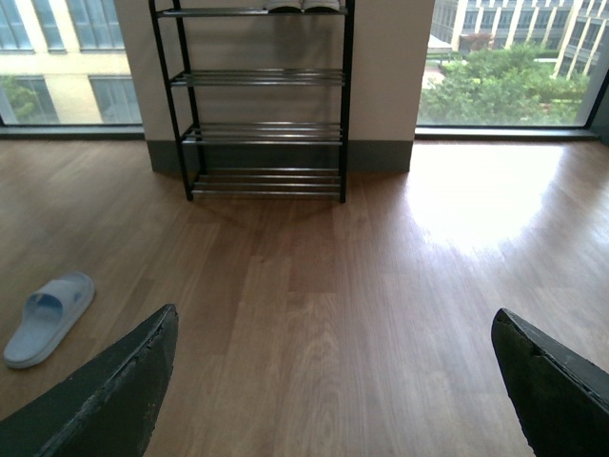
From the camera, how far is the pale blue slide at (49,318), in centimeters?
76.2 cm
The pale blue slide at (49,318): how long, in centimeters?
22.6 cm
